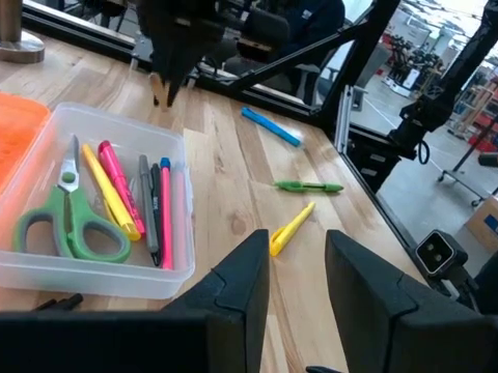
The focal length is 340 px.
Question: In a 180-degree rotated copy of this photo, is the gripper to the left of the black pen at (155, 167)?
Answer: Yes

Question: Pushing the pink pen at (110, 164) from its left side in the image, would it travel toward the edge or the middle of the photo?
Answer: The middle

